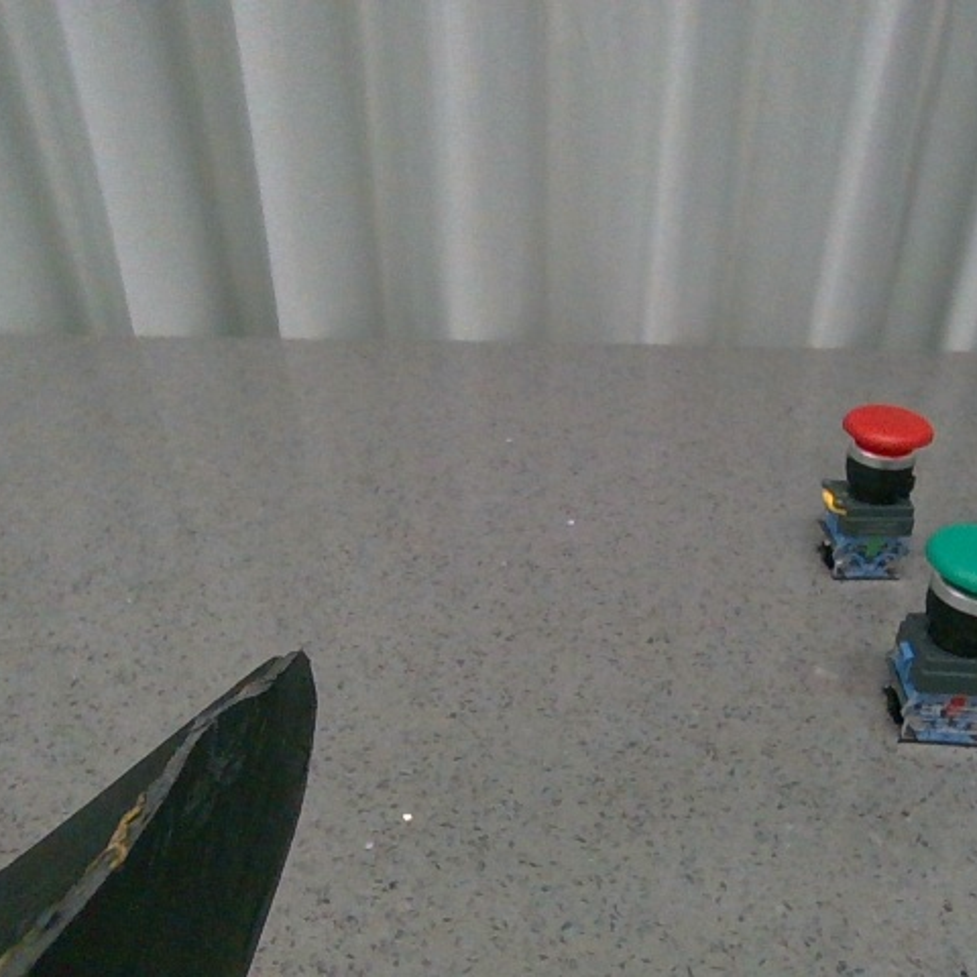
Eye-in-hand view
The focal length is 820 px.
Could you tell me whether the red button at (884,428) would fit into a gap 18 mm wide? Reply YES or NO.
NO

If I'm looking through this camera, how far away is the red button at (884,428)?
Maybe 354 mm.

